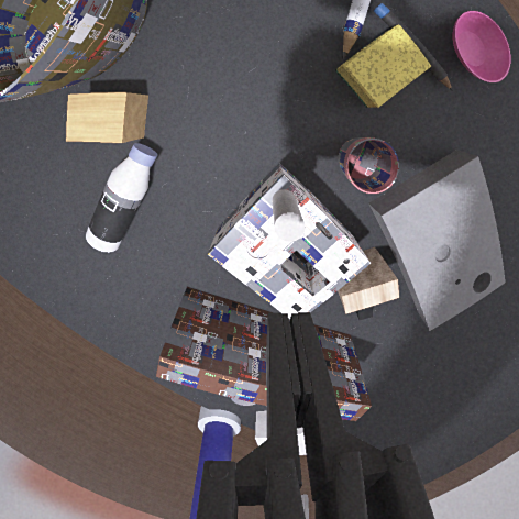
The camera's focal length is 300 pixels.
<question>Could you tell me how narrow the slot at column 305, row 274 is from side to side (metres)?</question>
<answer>0.026</answer>
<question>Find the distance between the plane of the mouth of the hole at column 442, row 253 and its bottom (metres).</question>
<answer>0.005</answer>
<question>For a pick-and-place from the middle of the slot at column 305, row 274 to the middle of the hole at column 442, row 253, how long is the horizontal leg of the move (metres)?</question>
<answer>0.180</answer>
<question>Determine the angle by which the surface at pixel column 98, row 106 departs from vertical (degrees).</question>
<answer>90</answer>
